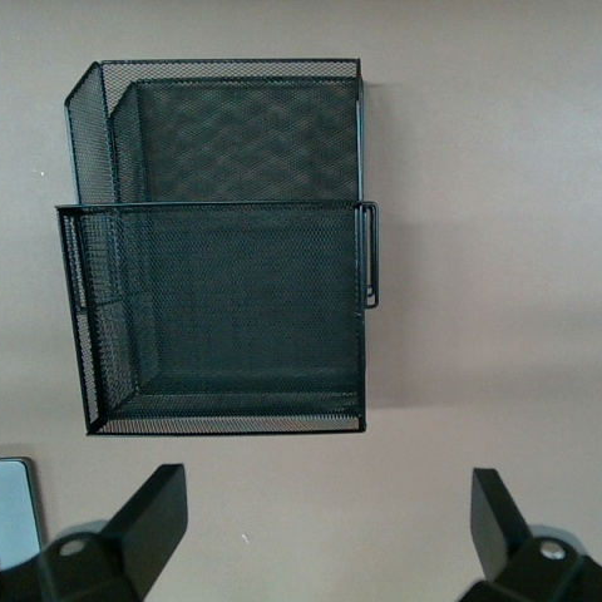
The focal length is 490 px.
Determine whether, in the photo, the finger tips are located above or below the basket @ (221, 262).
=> Below.
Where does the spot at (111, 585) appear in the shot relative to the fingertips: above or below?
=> Below.
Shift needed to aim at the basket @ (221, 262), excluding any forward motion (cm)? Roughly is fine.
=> Left: 15 cm; up: 6 cm.
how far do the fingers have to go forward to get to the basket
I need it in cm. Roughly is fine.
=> 39 cm.
